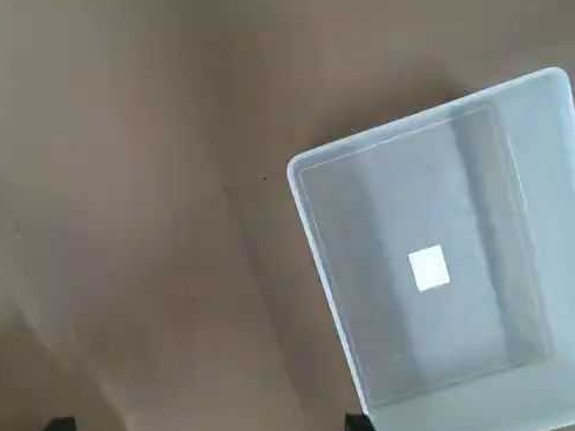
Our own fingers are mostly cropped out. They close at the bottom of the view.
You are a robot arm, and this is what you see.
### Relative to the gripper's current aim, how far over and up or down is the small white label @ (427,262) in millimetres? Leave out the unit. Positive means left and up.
(-215, +11)

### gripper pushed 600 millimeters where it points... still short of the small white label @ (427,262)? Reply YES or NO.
NO.

